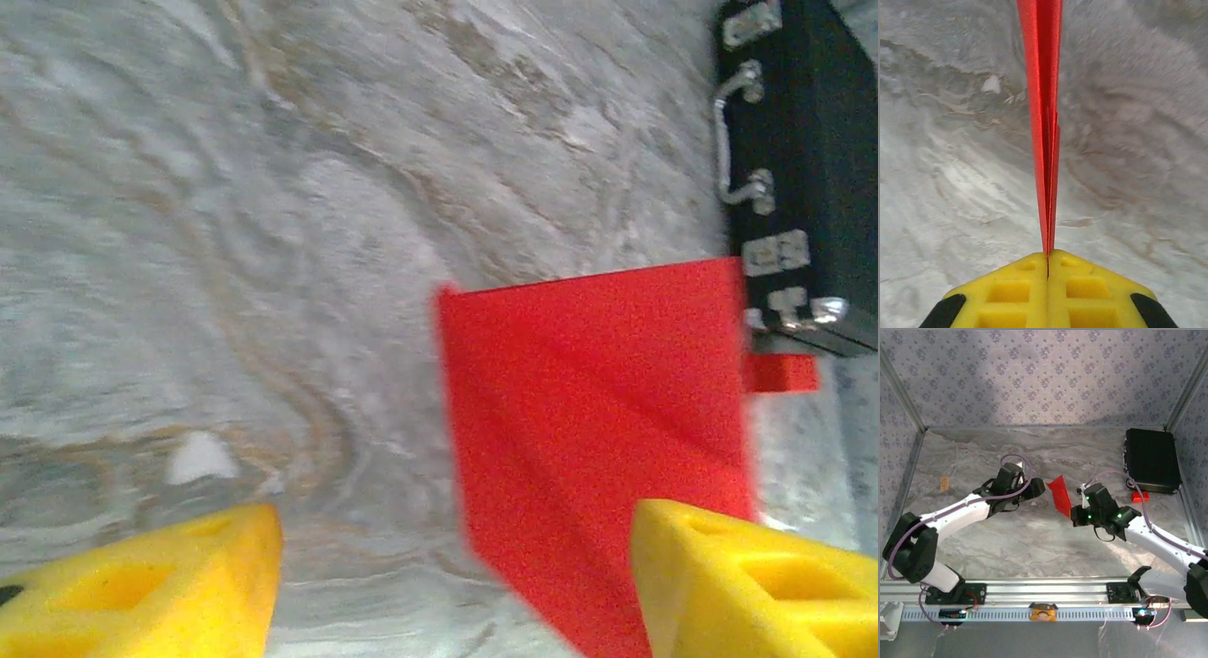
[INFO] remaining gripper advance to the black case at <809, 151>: 33.5 cm.
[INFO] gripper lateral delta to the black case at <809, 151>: Right by 25.7 cm.
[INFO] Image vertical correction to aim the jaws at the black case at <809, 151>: Up.
